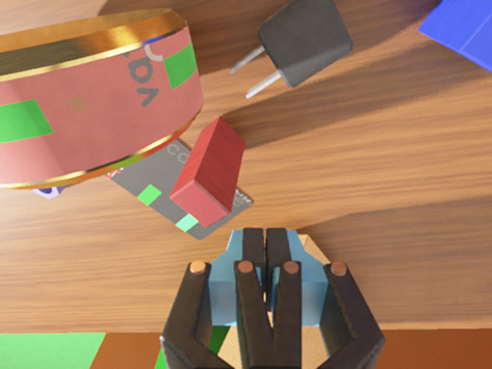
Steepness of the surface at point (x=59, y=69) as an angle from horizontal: 34°
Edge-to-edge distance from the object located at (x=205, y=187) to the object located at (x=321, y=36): 21 mm
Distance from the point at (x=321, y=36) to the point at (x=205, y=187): 70 mm
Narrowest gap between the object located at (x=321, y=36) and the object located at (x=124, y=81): 15 mm
